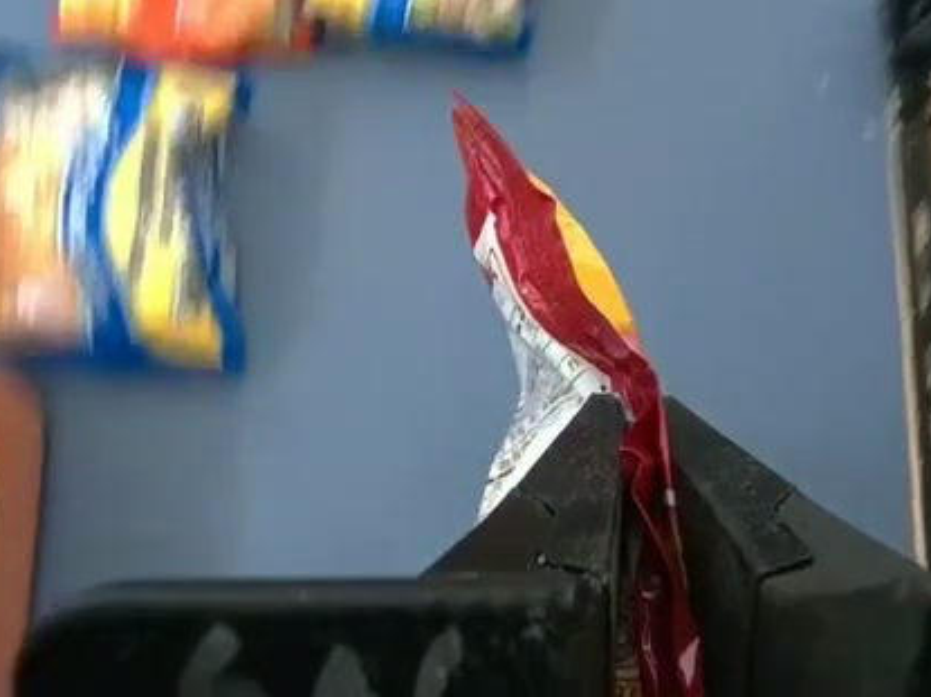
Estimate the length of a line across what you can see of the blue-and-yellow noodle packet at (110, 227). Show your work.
Actual span ≈ 13.4 cm
Endpoints: (97, 363), (128, 60)
Span in the image = √((128 − 97)² + (363 − 60)²) = 305 px
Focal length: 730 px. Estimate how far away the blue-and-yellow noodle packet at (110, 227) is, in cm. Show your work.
Distance = focal length × actual span ÷ span in the image = 730 × 13.4 ÷ 305 = 32.1 cm
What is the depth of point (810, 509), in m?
0.070
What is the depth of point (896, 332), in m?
0.365
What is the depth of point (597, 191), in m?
0.363
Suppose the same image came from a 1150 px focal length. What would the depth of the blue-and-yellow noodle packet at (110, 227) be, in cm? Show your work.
Distance = focal length × actual span ÷ span in the image = 1150 × 13.4 ÷ 305 = 50.5 cm
